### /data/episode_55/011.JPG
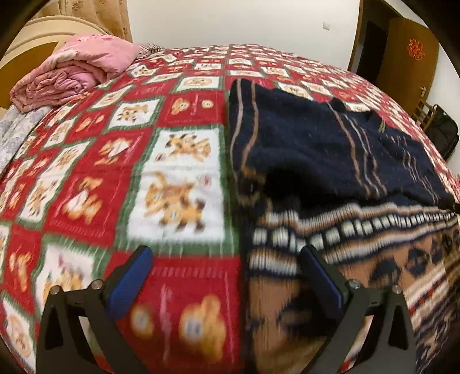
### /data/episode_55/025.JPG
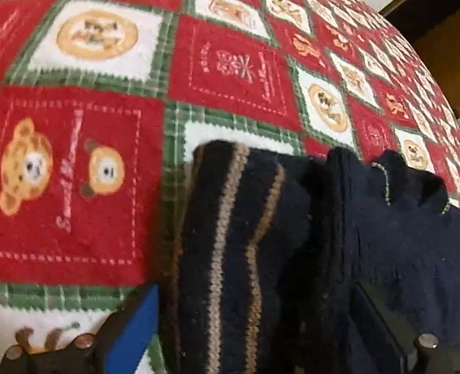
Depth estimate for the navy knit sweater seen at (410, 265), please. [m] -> About 0.141 m
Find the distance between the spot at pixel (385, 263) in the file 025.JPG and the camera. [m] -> About 0.131 m
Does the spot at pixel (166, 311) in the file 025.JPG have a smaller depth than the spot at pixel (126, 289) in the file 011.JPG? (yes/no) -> No
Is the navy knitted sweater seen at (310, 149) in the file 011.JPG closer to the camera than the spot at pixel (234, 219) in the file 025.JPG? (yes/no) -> No
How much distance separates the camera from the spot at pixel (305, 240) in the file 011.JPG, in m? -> About 0.106 m
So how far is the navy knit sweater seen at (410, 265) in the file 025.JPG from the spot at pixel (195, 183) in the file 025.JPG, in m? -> About 0.142 m
